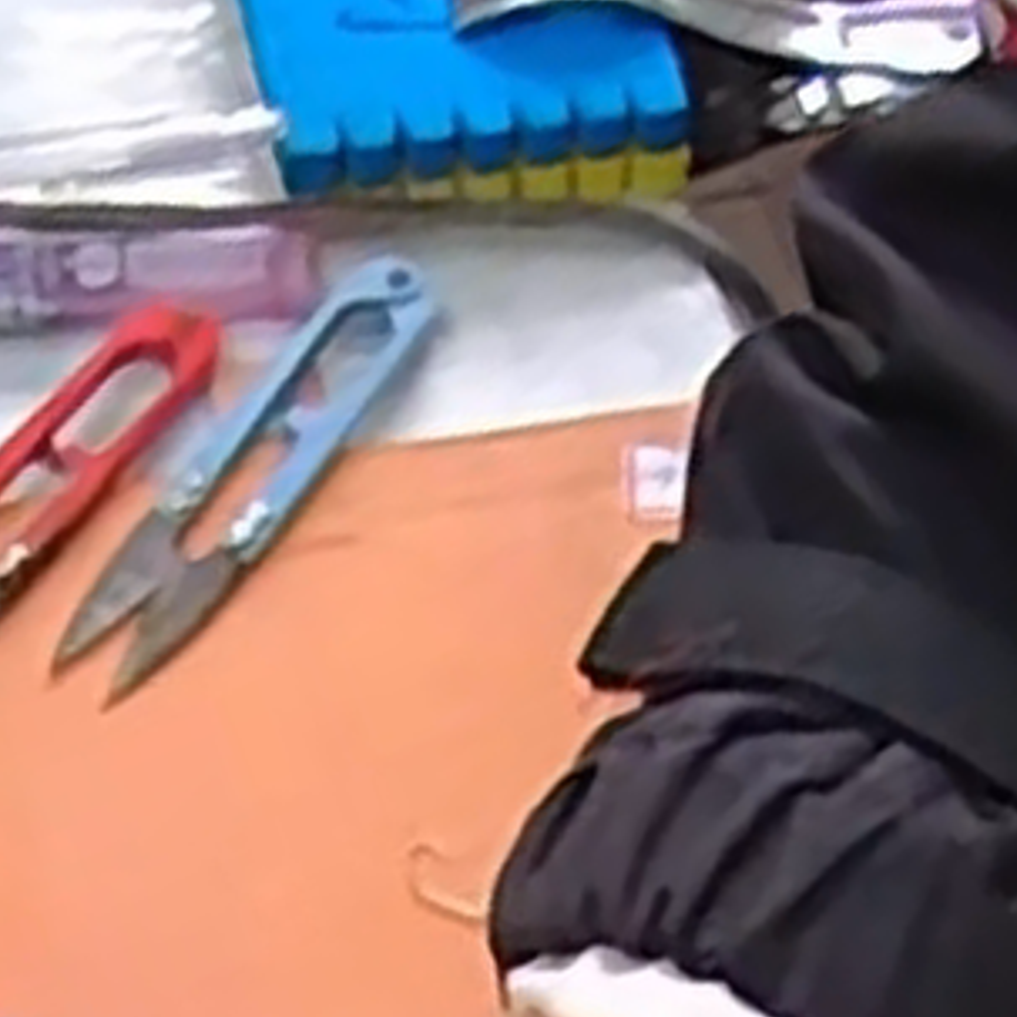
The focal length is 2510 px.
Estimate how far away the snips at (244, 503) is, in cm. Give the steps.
Edge pixels: (412, 265), (59, 669)
Real span ≈ 9.5 cm
Apparent span = √((412 − 59)² + (669 − 265)²) = 536 px
Depth = focal length × real span / apparent span = 2510 × 9.5 / 536 = 44.5 cm
